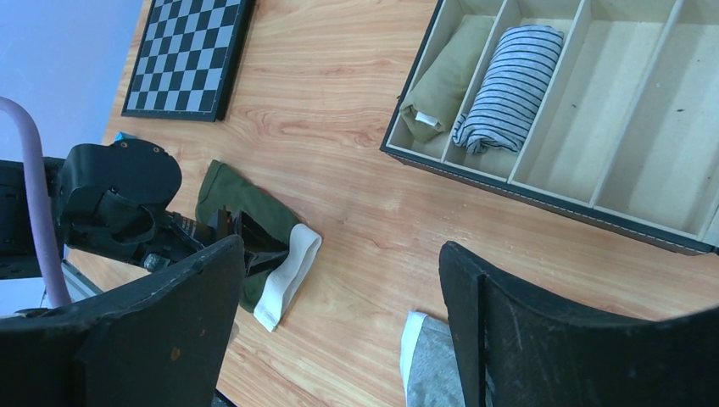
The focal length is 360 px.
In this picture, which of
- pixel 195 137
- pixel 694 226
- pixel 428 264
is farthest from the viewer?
pixel 195 137

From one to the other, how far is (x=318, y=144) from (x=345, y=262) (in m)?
0.153

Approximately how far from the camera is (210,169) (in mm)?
547

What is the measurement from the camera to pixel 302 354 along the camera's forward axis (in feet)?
1.364

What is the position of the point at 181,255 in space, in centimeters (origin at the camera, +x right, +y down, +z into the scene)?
(-15.9, 5.0, 33.1)

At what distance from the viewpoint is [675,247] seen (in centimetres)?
23.4

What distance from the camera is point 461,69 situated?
32.3cm

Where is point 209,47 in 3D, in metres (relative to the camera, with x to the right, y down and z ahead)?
(-0.240, -0.252, 0.594)

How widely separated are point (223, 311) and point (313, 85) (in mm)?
407

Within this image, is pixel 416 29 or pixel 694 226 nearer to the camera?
pixel 694 226

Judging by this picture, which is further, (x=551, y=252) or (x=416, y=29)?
(x=416, y=29)

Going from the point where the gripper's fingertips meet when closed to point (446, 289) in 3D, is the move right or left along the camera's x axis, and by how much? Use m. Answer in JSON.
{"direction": "right", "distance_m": 0.039}

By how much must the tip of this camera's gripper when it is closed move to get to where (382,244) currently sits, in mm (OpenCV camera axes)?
(34, 28, 236)

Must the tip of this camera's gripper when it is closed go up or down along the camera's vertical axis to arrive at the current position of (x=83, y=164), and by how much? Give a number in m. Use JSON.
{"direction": "up", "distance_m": 0.043}

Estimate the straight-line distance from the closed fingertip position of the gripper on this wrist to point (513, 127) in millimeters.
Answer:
196

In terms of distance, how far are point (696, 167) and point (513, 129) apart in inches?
5.00

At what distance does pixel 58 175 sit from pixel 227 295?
0.253 metres

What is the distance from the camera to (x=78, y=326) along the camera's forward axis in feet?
0.198

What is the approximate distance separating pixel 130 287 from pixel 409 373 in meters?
0.288

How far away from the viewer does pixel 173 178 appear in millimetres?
277

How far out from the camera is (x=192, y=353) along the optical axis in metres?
0.098

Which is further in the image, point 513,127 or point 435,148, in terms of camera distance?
point 435,148

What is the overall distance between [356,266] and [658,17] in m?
0.339

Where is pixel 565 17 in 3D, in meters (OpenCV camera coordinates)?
(0.184, -0.161, 0.315)

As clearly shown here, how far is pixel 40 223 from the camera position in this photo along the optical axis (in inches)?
9.60

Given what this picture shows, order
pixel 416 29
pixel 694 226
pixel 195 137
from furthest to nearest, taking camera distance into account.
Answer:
pixel 195 137 → pixel 416 29 → pixel 694 226

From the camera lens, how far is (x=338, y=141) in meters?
0.442
